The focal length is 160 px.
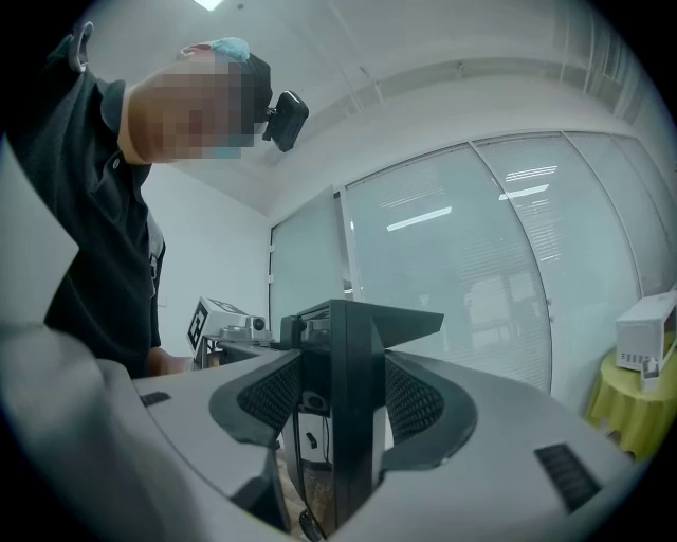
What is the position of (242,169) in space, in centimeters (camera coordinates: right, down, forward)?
(-121.6, -126.6, 163.4)

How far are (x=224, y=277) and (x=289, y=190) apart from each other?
3.939 ft

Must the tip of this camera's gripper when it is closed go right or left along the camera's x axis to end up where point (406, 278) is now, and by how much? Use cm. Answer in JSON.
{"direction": "right", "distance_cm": 41.1}

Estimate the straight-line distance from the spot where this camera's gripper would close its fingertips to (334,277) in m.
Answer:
0.92

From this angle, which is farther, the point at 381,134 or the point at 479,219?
the point at 381,134

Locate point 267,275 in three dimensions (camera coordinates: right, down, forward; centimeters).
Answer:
(-74.9, 5.3, 156.8)

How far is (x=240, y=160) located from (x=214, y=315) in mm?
2342

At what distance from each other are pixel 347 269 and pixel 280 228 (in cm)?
96.5

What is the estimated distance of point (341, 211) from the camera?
1.28 metres

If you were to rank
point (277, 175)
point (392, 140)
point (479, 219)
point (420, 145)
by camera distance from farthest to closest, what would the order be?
point (277, 175) → point (392, 140) → point (420, 145) → point (479, 219)

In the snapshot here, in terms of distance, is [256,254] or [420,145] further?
[256,254]

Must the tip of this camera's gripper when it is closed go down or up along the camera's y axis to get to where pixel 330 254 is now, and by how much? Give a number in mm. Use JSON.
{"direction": "up", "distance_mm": 163}

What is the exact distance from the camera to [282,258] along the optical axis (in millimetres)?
1491

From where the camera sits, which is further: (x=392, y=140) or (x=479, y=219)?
(x=392, y=140)

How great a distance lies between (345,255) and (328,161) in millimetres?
1115

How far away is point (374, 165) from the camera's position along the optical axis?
1.20 meters

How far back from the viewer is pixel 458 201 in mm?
832

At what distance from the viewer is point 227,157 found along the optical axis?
1466mm

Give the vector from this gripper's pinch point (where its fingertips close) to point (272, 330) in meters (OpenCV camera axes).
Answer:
(-0.639, 0.526, 1.312)

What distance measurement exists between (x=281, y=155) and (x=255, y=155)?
0.38m

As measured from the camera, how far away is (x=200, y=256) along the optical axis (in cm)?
108.5

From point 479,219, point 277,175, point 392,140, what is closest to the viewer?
point 479,219

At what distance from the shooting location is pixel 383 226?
107.0cm

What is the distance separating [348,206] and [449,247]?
0.81 metres

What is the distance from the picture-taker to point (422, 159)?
3.300ft

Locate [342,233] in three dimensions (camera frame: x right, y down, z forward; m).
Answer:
(0.020, -0.288, 1.215)

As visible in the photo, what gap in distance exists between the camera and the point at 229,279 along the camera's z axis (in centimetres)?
124.8
